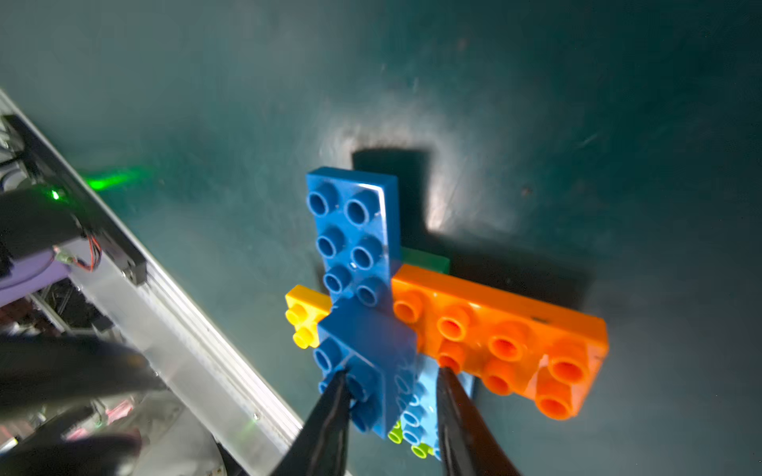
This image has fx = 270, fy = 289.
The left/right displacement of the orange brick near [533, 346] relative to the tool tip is 0.044 meters to the right.
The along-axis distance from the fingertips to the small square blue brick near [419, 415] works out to 0.010 meters.
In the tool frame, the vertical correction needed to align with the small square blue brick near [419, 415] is 0.031 meters down.
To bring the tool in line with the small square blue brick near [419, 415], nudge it right.
